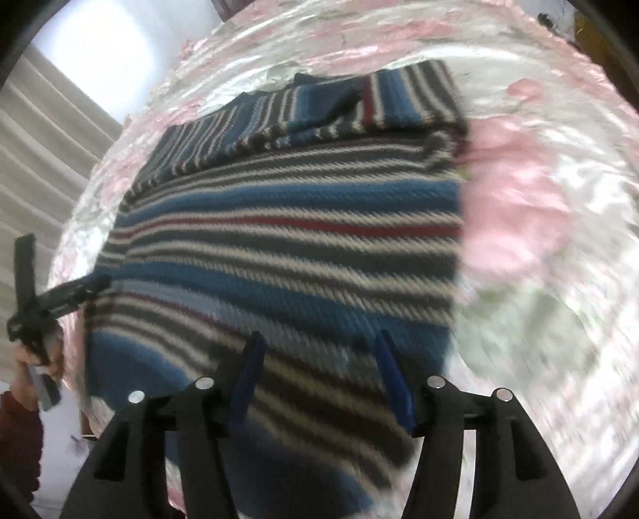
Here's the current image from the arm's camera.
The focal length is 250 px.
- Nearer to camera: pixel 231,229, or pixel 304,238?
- pixel 304,238
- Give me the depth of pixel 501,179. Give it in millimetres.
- ~144 mm
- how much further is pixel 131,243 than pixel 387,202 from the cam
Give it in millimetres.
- ~102 mm
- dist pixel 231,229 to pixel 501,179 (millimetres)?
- ~241 mm
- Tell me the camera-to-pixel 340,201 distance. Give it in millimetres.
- ~194 mm
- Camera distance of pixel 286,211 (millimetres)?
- ~209 mm
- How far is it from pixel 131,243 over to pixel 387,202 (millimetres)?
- ~338 mm
